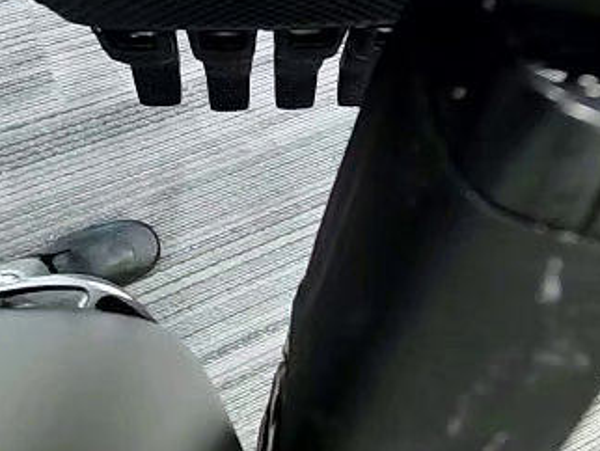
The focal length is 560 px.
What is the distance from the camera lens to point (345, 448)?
70 millimetres

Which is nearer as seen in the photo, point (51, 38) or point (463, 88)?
point (463, 88)

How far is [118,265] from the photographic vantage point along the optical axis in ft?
1.77

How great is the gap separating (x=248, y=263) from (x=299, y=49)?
502mm

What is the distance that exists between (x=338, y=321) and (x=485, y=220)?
0.02m

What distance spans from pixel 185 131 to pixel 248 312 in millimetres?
208

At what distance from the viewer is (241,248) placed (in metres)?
0.62

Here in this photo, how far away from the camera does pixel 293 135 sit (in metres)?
0.64

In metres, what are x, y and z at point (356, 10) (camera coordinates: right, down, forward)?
(0.008, -0.029, 0.075)

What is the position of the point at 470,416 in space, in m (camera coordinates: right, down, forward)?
(0.018, 0.020, 0.062)

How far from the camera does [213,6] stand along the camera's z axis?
7.7 centimetres

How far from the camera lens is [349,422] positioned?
6.8 cm

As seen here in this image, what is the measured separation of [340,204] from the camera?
0.06 m

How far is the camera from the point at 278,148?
637 mm

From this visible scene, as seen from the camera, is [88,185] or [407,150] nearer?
[407,150]

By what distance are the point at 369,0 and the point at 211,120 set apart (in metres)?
0.56

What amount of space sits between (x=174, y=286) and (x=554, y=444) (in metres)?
0.55

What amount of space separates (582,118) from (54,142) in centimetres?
58.9

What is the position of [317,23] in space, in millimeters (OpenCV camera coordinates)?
(3, -29, 80)

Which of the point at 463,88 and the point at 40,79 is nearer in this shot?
the point at 463,88

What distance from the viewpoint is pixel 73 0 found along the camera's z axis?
0.07 m
